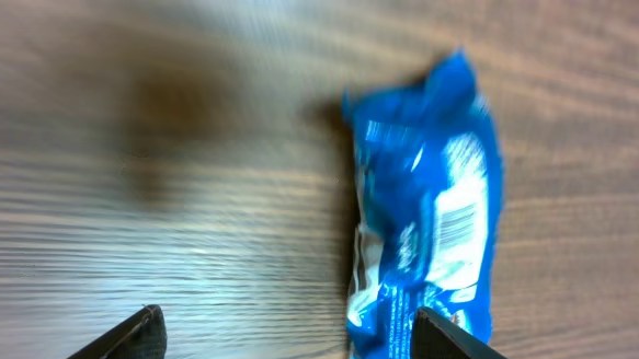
Query: If the gripper needs to retreat from the blue pack, does it go right or left from the camera's viewpoint?
A: right
B: left
Result: B
Query: Reading the photo left to right like a line of English text, do you come to the blue pack before or after the photo's centre?
A: after
B: before
Result: A
Query: Suppose the photo is turned upside down. Does the barcode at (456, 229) end up nearer the top than the blue pack?
A: yes
B: no
Result: A
